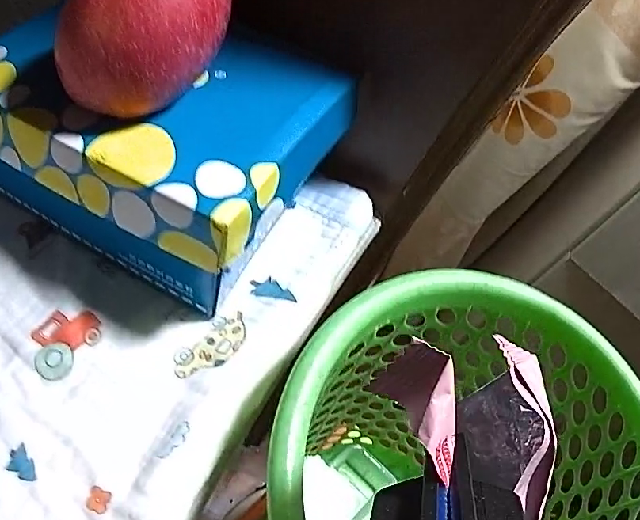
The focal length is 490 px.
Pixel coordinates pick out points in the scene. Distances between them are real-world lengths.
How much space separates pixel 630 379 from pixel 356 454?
0.252 metres

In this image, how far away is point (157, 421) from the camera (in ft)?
0.712

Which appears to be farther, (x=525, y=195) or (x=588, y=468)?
(x=525, y=195)

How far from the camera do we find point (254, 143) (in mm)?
226

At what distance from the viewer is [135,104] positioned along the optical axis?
20.3 centimetres

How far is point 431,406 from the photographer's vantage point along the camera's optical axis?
0.374ft

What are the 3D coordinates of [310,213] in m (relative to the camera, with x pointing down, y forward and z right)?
(-0.031, 0.326, -0.007)

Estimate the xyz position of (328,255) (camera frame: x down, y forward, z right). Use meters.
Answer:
(-0.003, 0.302, 0.005)

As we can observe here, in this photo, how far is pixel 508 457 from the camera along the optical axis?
11.6 centimetres

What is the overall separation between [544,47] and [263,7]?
181mm

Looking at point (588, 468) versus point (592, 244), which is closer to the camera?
point (588, 468)

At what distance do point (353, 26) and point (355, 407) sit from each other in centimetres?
26.2

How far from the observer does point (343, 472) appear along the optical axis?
407mm

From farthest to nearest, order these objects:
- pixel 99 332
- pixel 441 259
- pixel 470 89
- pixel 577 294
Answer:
pixel 441 259 → pixel 577 294 → pixel 470 89 → pixel 99 332

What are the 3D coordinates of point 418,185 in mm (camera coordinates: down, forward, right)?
(-54, 340, 68)

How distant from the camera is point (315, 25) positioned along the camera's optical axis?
0.944 feet

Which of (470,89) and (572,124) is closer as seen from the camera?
(470,89)

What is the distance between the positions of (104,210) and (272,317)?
0.351ft

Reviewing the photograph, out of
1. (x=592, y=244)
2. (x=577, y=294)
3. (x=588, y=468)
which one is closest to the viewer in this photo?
(x=588, y=468)

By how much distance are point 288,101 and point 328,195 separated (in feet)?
0.308

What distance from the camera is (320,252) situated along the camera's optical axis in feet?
0.991

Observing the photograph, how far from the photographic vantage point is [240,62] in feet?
0.876

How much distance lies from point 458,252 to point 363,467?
42.7 centimetres
